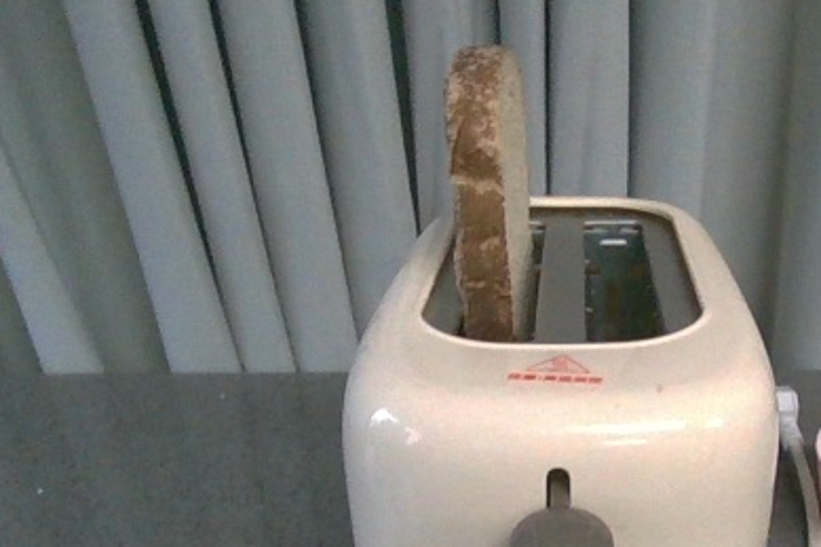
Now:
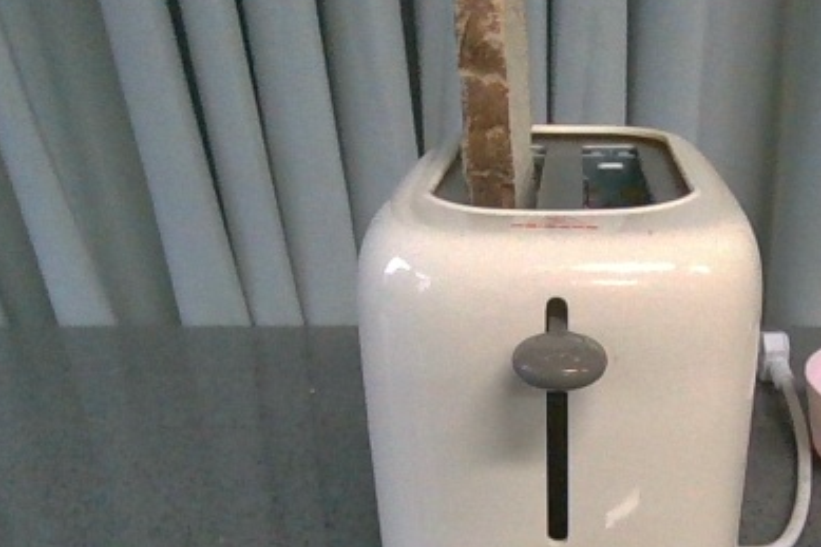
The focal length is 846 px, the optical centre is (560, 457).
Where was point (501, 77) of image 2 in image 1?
[496, 184]
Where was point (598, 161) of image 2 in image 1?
[600, 238]
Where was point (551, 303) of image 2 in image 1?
[552, 473]
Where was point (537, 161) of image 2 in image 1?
[535, 239]
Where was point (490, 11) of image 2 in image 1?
[484, 116]
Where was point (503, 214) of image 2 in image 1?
[499, 350]
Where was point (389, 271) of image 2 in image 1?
[375, 421]
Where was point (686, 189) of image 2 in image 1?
[695, 298]
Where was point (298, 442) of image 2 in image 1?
[289, 516]
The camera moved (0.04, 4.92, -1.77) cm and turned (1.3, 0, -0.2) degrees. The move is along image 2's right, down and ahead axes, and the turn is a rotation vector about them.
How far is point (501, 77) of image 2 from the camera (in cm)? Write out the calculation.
Same point in image 1: (496, 184)
Lens distortion: small
With the camera's turn undone = (496, 184) rotated by (-1.3, 0, 0.2) degrees = (497, 205)
Disparity in y = 205 - 77 = 128 px
Pixels from centre = 205 - 457 = -252 px
Depth = (focal length × move down - pixels from centre × move ahead) / disparity = (846 × 4.92 - (-252) × (-1.77)) / 128 = (4162.32 - 446.04) / 128 = 3716.28 / 128 = 29.0 cm
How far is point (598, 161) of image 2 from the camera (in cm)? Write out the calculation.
Same point in image 1: (600, 238)
Lens distortion: small
With the camera's turn undone = (600, 238) rotated by (-1.3, 0, 0.2) degrees = (601, 259)
Disparity in y = 259 - 161 = 98 px
Pixels from centre = 259 - 457 = -198 px
Depth = (focal length × move down - pixels from centre × move ahead) / disparity = (846 × 4.92 - (-198) × (-1.77)) / 98 = (4162.32 - 350.46) / 98 = 3811.86 / 98 = 38.9 cm
